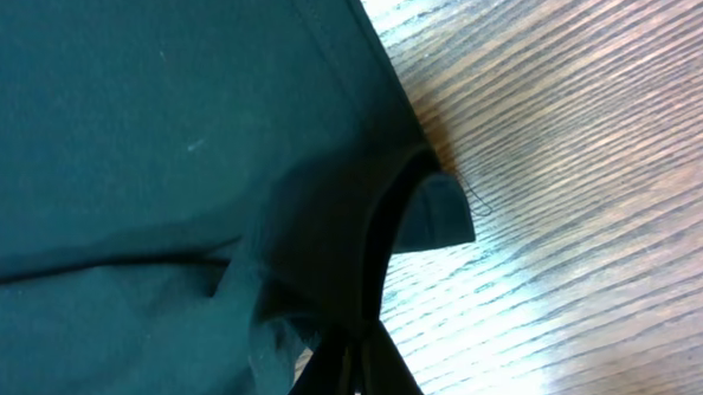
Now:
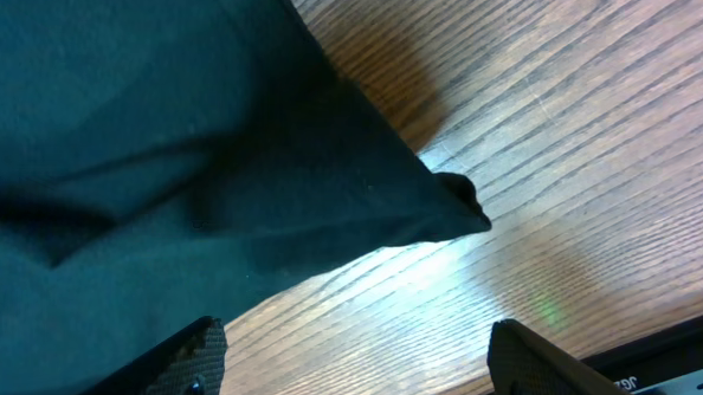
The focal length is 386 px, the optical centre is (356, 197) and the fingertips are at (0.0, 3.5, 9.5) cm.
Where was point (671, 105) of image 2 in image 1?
out of view
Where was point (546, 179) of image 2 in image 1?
[648, 320]
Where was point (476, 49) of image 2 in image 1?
[589, 202]
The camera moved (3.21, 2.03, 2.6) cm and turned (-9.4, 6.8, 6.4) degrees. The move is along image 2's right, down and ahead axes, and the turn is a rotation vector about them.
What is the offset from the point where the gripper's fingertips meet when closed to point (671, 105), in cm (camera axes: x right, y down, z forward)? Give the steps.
In image 1: out of view, so can't triangulate
Depth by eye: about 15.4 cm
Right of the camera: about 12.8 cm
Down from the camera: about -3.7 cm
From the fingertips = (right, down, depth) - fingertips = (12.8, -3.7, 15.4) - (0.0, 3.5, 9.5) = (12.8, -7.2, 5.9) cm
Would closing now pinch that exact spot? no
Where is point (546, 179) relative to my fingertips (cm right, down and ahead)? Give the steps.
In image 1: (648, 320)
Lens distortion: small
Corrected for the turn = (648, 320) rotated by (9.4, -6.8, -6.4) degrees = (582, 220)
Parallax in y = 220 - 179 = 41 px
Pixels from centre = 220 - 197 = 23 px
Depth = (focal length * move down - pixels from centre * move ahead) / parallax = (386 * 2.03 - 23 * 2.6) / 41 = (783.58 - 59.8) / 41 = 723.78 / 41 = 17.7 cm
Right of the camera = (x - centre x) * depth / focal length = (546 - 356) * 17.7 / 386 = 8.7 cm
Down from the camera = (y - centre y) * depth / focal length = (179 - 197) * 17.7 / 386 = -0.8 cm
From the fingertips = (right, down, depth) - fingertips = (8.7, -0.8, 17.7) - (0.0, 3.5, 9.5) = (8.7, -4.3, 8.2) cm
Would closing now pinch that exact spot? no
